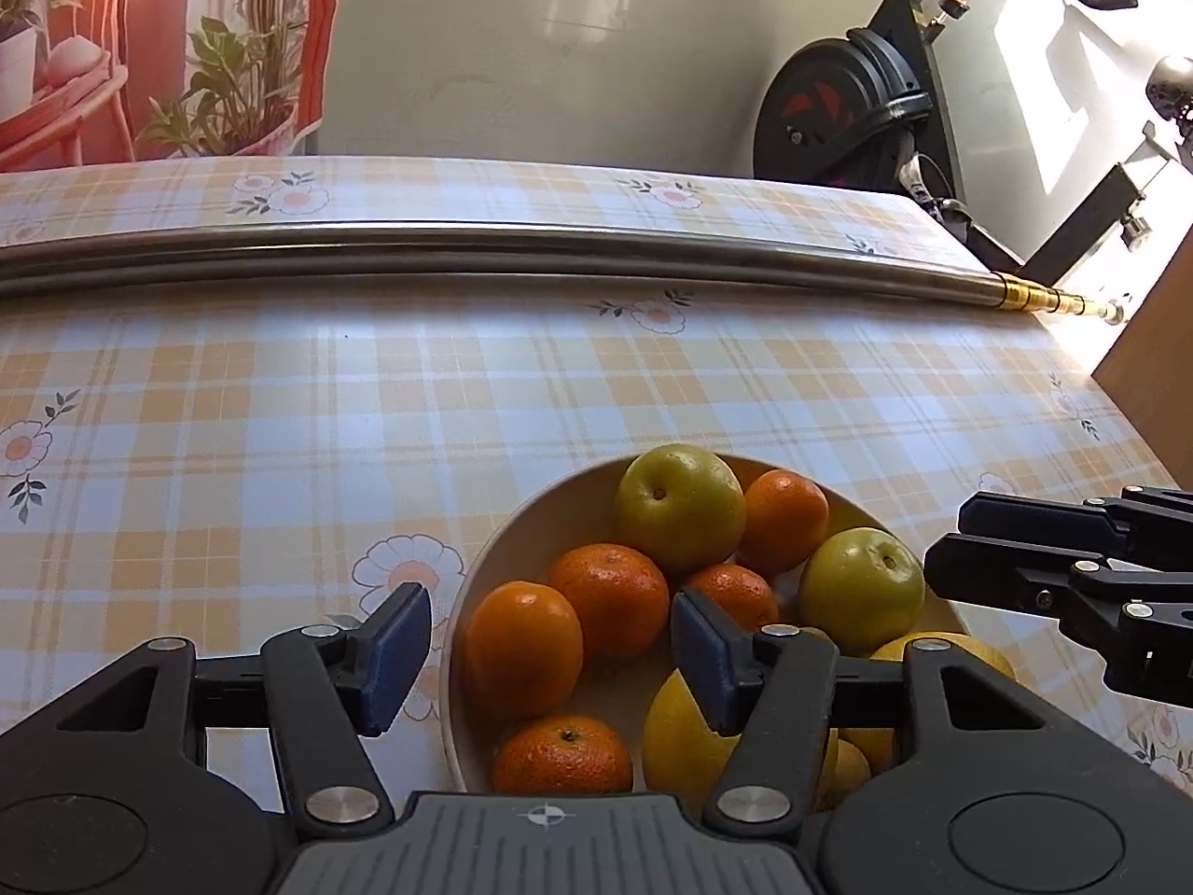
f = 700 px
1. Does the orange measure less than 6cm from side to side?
yes
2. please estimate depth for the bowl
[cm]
21.7
